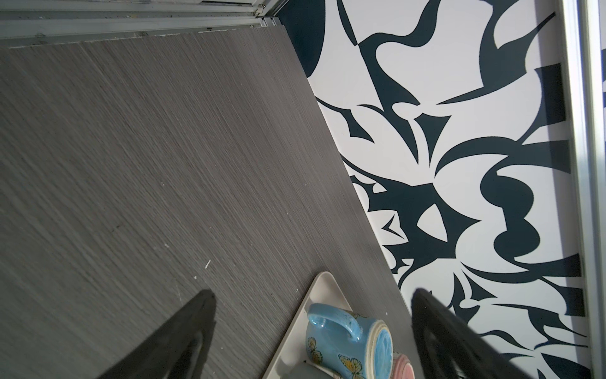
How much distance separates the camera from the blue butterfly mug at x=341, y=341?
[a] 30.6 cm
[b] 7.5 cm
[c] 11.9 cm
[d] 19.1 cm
a
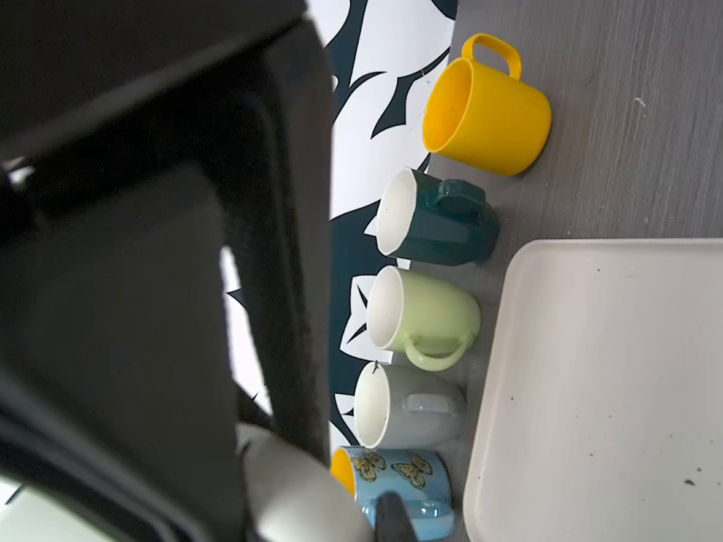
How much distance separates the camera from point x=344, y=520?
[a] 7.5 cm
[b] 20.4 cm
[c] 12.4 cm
a
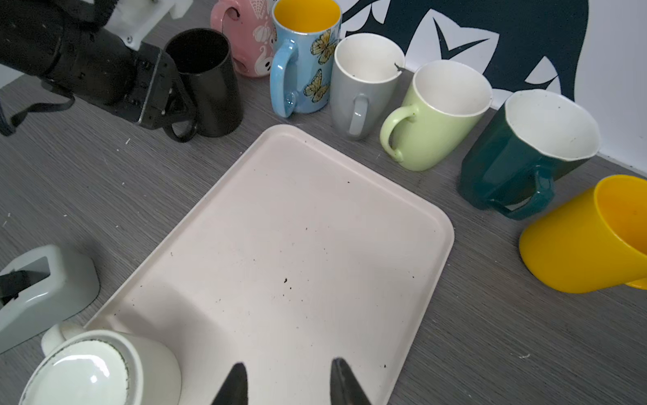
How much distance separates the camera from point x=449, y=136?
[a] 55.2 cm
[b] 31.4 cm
b
